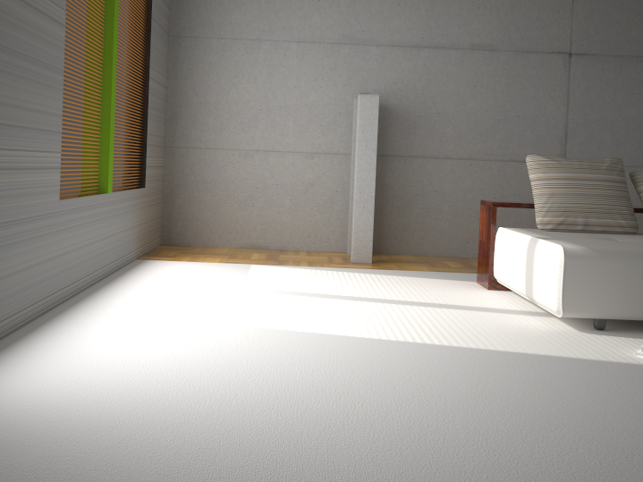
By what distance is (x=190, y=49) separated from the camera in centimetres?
857

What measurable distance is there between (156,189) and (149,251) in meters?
0.67

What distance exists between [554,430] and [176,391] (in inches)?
58.3

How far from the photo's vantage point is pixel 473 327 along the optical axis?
4.90m

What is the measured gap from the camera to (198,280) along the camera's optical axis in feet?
20.6

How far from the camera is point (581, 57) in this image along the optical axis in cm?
872

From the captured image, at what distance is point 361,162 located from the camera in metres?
7.80

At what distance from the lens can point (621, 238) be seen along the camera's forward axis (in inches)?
230

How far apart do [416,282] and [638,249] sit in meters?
2.17

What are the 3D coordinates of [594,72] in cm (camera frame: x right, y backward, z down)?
(303, -874, -187)

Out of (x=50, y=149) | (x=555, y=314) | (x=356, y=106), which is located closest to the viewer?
(x=50, y=149)

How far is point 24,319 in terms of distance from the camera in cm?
434

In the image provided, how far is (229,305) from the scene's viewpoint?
5260 millimetres

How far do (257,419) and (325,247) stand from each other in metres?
5.90

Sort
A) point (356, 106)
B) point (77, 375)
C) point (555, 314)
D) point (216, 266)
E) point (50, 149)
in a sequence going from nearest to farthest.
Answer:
point (77, 375) → point (50, 149) → point (555, 314) → point (216, 266) → point (356, 106)

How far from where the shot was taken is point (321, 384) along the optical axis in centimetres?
347

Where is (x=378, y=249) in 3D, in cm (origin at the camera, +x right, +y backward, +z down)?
(64, -885, 9)

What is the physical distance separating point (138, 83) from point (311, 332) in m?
4.56

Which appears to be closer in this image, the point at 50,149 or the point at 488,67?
the point at 50,149

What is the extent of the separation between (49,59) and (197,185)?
14.0 ft

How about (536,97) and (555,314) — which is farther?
(536,97)

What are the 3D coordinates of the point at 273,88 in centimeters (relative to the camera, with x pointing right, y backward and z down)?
(-53, -864, -169)

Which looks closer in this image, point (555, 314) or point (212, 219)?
point (555, 314)
